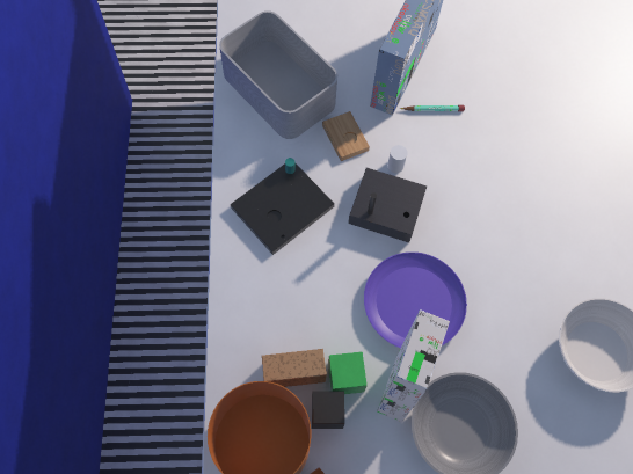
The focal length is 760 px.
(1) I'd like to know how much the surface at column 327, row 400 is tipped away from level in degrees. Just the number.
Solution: 0
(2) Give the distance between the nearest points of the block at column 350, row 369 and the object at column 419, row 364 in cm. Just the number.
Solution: 2.3
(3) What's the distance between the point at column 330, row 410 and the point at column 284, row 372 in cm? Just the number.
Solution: 7.3
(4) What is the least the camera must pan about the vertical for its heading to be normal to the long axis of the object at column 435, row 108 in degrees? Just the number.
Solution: 1
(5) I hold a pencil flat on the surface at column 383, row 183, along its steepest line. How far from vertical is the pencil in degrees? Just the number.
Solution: 90
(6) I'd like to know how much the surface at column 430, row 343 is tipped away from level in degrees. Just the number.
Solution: 0
